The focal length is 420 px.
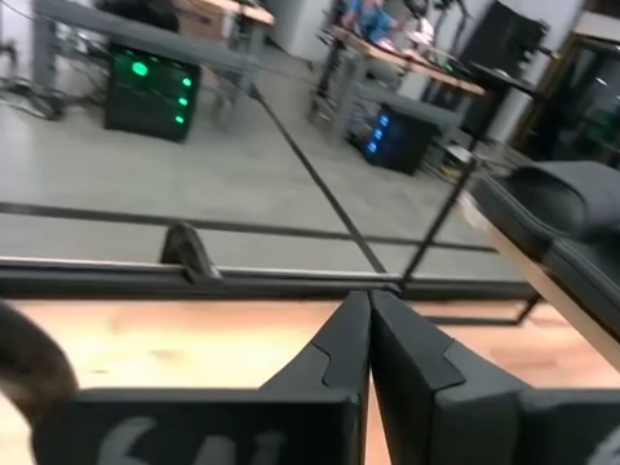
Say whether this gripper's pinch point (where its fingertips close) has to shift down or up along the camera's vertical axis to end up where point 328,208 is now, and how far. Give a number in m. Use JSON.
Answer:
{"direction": "up", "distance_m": 0.166}

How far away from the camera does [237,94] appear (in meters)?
2.845

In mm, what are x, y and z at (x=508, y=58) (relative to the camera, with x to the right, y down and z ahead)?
(1866, -1635, 3821)

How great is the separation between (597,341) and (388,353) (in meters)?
0.208

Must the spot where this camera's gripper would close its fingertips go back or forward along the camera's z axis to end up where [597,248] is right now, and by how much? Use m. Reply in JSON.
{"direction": "forward", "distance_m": 0.140}

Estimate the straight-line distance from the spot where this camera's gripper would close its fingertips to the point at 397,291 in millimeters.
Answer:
342

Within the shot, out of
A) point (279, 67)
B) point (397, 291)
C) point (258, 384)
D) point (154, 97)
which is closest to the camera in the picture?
point (258, 384)

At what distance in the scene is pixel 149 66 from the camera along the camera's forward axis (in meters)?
2.324

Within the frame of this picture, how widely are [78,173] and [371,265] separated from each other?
1.477 m

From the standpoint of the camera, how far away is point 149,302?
1.102ft

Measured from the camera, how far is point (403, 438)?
0.073 m

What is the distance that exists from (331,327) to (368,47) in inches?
135.83

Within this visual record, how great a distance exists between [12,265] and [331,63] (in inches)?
147.53

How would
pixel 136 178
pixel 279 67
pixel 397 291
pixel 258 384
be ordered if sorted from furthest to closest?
pixel 279 67 → pixel 136 178 → pixel 397 291 → pixel 258 384

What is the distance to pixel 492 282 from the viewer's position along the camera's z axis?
52.3 cm

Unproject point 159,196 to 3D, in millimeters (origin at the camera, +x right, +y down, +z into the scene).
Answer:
(-721, -171, 2058)

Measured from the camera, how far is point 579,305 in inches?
9.15

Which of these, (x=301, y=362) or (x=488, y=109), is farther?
(x=488, y=109)

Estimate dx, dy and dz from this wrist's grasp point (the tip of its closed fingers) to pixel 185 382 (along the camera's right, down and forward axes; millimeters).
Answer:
(-100, 81, 177)

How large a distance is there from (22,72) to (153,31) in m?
0.898

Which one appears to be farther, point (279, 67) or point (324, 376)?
point (279, 67)

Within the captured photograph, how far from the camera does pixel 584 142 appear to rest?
14.299 feet

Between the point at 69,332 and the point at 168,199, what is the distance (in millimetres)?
1858

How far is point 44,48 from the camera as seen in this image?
2346 mm

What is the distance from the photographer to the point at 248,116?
345.4 cm

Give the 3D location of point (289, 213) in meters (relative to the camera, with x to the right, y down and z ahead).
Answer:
(-0.107, -0.104, 2.349)

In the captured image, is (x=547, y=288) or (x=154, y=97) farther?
(x=154, y=97)
